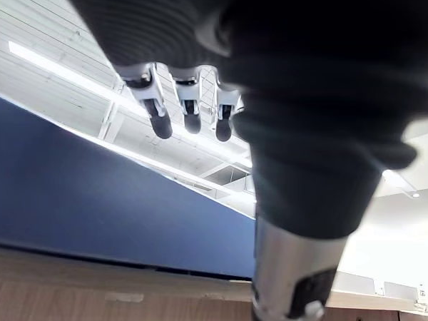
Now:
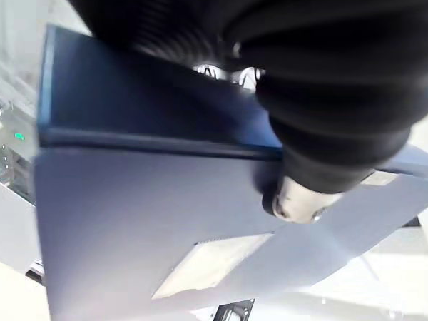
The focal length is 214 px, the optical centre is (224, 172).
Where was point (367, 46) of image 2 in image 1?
on the gripper
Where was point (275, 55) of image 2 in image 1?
on the gripper
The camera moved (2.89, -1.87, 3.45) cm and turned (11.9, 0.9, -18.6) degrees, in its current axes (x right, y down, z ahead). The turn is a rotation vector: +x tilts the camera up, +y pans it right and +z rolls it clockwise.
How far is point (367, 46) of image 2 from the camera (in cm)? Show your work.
Match in image 1: it moves with the camera, so can't triangulate
Estimated depth ≈ 3.4 cm
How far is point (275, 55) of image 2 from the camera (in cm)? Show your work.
Match in image 1: it moves with the camera, so can't triangulate
Estimated depth ≈ 4.8 cm
